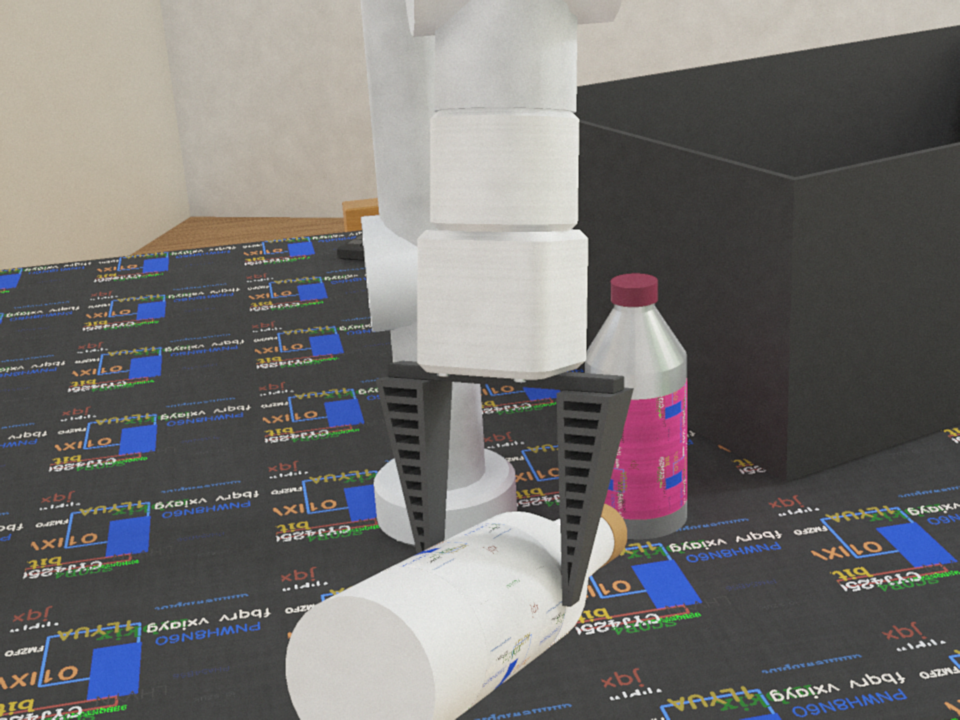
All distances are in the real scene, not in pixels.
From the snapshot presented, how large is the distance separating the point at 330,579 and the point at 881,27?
3.72 m

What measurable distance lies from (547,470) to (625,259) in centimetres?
19.1

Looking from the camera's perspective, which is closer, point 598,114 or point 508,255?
point 508,255

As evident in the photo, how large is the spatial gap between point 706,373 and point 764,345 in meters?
0.08

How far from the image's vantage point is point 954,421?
1028 mm

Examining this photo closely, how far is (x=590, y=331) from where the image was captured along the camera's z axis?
1.15 metres

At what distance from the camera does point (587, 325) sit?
115.4 cm

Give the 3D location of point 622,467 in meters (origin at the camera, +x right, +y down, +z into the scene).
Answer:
(0.094, 0.071, 0.881)

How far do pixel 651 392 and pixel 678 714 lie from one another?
8.66 inches

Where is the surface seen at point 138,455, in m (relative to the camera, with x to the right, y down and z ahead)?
(-0.273, 0.076, 1.071)

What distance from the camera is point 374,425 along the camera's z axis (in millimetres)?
1099

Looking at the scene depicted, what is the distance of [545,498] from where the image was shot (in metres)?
0.96

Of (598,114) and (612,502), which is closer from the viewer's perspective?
(612,502)

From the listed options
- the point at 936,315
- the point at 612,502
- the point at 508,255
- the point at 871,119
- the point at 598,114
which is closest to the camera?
the point at 508,255

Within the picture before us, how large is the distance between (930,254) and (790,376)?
0.14 metres

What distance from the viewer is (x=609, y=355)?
2.832ft

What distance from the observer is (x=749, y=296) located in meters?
0.95

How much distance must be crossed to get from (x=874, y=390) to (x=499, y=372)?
0.53 meters

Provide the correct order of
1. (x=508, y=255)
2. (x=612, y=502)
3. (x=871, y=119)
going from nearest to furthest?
(x=508, y=255), (x=612, y=502), (x=871, y=119)

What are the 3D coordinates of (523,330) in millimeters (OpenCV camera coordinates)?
(17, -11, 519)

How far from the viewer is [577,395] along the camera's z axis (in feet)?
1.72

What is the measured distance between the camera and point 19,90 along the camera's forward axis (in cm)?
385.2
